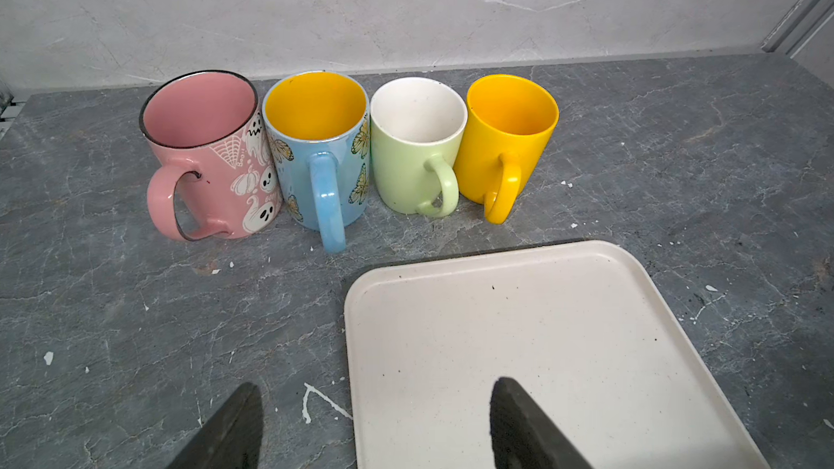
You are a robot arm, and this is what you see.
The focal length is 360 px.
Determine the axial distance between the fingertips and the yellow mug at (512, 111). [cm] 30 centimeters
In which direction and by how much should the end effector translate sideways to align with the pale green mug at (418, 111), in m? 0.04 meters to the right
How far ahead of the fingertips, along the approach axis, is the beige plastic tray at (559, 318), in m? 0.17 meters
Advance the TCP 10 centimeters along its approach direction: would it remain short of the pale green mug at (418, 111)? yes
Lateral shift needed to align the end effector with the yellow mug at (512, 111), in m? 0.14 meters to the right
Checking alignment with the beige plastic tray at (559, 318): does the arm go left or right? right
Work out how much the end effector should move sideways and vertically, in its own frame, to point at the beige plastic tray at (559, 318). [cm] 16 centimeters to the right; 13 centimeters down
